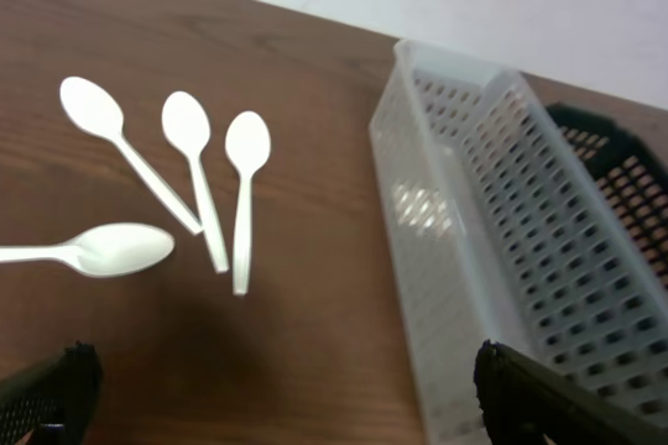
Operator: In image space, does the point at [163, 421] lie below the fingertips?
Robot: yes
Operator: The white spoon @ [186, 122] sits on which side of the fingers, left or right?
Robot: left
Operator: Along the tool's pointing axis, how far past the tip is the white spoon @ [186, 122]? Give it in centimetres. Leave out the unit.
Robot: 26.2
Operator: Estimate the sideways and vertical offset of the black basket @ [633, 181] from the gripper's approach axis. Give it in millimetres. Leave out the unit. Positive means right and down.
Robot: [318, 53]
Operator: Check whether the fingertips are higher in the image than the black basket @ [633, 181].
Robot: no
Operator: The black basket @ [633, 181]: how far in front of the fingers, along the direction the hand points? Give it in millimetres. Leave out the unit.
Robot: 271
